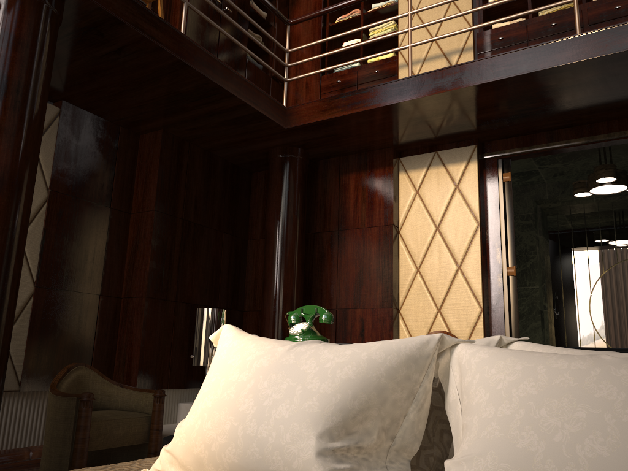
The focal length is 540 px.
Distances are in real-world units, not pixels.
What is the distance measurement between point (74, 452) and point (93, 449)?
137mm

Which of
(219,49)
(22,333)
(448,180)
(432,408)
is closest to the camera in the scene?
(432,408)

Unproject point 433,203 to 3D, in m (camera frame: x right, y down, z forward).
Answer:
(0.87, -0.23, 3.96)

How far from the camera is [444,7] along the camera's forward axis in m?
4.25

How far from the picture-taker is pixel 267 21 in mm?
4987

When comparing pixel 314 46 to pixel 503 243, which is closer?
pixel 503 243

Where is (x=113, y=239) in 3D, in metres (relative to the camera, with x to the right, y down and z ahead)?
(-1.40, 0.03, 3.78)

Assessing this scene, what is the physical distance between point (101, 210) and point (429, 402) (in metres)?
3.29

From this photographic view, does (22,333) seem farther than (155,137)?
No

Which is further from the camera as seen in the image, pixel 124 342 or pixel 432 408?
pixel 124 342

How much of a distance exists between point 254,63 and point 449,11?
168 centimetres

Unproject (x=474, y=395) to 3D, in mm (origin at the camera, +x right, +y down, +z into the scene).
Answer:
(227, 226, 768)

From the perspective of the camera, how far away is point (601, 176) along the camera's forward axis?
156 inches

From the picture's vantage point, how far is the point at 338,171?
434 centimetres

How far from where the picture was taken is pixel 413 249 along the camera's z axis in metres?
3.97

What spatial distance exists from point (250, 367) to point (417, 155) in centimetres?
339

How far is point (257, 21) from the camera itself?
4967mm

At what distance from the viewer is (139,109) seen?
364 centimetres

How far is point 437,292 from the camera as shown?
12.5 ft

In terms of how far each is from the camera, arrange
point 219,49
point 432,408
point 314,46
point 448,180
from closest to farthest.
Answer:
point 432,408
point 448,180
point 219,49
point 314,46

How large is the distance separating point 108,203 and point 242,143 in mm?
1077

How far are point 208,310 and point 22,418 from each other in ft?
7.00

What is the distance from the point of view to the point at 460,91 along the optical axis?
3.25m
